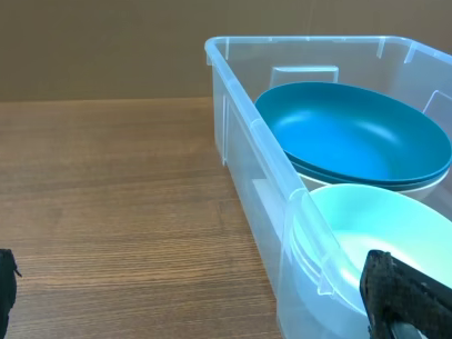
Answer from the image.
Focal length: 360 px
How far should the hand move laterally to line up with the blue bowl at <351, 133>? A rough figure will do.
With respect to the gripper tips, the lateral displacement of the blue bowl at <351, 133> is 198 mm to the right.
What distance along the pointing axis separates the jaws from the blue bowl at <351, 133>? A rough figure will do.
Along the gripper's pointing direction, the blue bowl at <351, 133> lies ahead of the fingertips by 332 mm.
